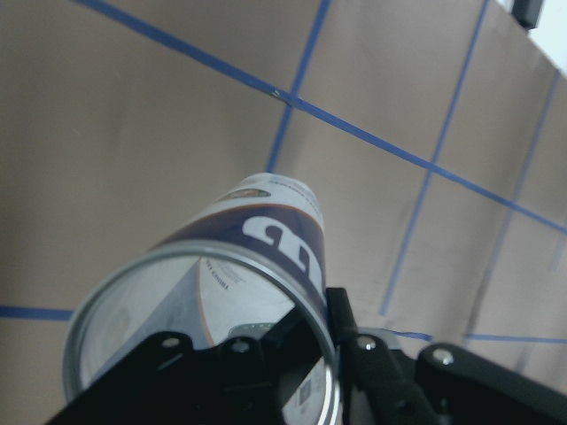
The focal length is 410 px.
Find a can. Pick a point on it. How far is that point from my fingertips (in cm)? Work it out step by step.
Where the fingertips would meet: pixel (320, 311), depth ≈ 15.9 cm
Can: pixel (219, 281), depth ≈ 21.7 cm
Forward = object depth − fingertip depth = 21.7 − 15.9 = 5.8 cm
Right of the fingertips ≈ -4.9 cm
Down from the fingertips ≈ -0.2 cm
Total distance = √(forward² + right² + down²) = √(5.8² + (-4.9)² + (-0.2)²) = 7.6 cm
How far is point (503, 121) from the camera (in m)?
0.62
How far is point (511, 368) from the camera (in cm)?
10.0
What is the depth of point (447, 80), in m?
0.52
